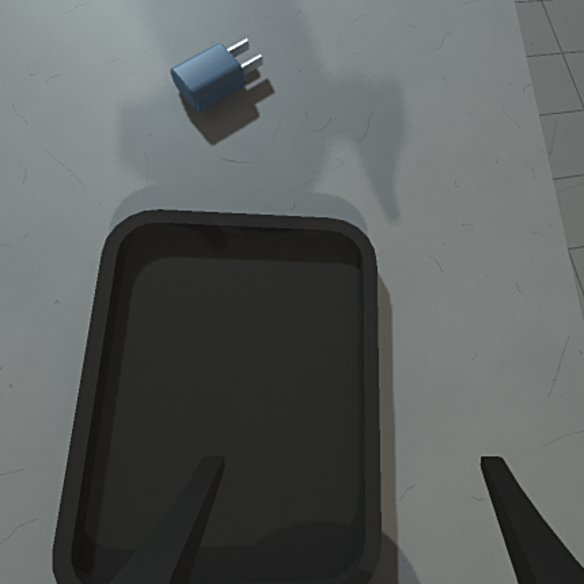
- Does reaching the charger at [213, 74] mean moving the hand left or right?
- Left for the charger at [213, 74].
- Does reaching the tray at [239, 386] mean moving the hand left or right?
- Left for the tray at [239, 386].
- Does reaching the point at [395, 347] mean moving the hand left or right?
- Right for the point at [395, 347].
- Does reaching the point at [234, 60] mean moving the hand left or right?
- Left for the point at [234, 60].
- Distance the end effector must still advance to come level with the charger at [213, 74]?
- About 15.1 centimeters.
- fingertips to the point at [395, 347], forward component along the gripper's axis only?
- Around 8.8 centimeters forward.
